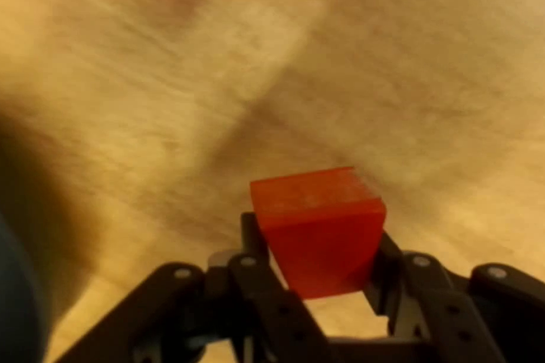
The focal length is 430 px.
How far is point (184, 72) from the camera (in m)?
0.18
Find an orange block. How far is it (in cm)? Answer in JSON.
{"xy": [320, 224], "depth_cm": 13.6}
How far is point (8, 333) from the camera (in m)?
0.23
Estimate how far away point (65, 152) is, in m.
0.20
